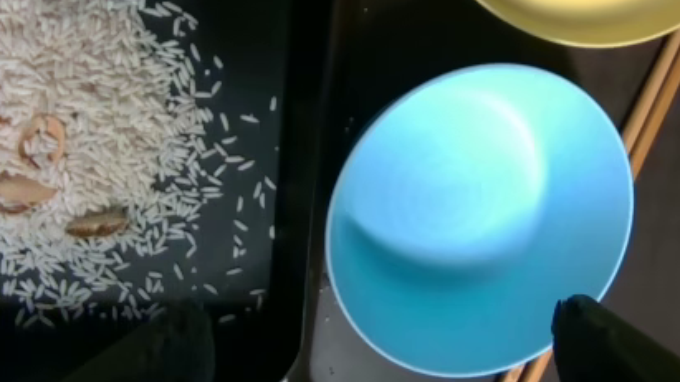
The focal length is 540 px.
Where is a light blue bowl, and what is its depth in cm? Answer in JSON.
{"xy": [480, 214], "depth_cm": 24.4}
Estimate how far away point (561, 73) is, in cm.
24.1
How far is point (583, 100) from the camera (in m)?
0.194
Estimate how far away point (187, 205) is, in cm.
21.3
